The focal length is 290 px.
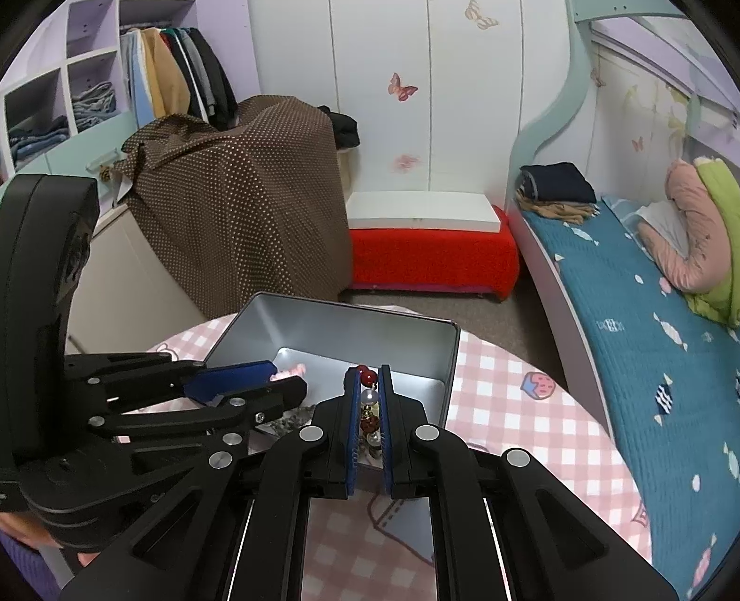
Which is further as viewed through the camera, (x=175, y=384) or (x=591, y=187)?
(x=591, y=187)

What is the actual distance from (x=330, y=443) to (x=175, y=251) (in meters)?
0.94

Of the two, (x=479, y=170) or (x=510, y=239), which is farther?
(x=479, y=170)

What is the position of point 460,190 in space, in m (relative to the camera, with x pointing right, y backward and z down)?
(0.438, -1.290, -0.535)

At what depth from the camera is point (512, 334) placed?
3.702ft

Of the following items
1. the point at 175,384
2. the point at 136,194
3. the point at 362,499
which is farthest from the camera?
the point at 136,194

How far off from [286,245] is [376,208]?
1.956ft

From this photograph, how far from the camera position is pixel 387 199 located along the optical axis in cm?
125.5

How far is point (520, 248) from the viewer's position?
1111 millimetres

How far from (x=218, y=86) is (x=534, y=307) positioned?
172.6 cm

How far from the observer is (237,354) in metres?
0.18

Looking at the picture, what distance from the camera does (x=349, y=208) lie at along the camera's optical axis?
1.20m

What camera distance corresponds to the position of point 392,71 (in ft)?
3.09

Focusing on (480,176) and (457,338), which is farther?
(480,176)

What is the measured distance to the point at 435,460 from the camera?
0.07m

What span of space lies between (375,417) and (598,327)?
0.74 m

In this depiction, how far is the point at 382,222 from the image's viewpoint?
1.13 meters

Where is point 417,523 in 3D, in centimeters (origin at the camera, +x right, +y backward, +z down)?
(3.0, -13.6, 13.5)

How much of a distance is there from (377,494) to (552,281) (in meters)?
0.89

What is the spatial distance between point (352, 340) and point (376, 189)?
4.191ft

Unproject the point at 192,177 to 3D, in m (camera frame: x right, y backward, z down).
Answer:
(-0.432, -0.567, -0.305)

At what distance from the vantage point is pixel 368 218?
3.695ft

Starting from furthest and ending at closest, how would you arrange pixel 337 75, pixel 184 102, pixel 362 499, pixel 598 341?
pixel 337 75
pixel 184 102
pixel 598 341
pixel 362 499
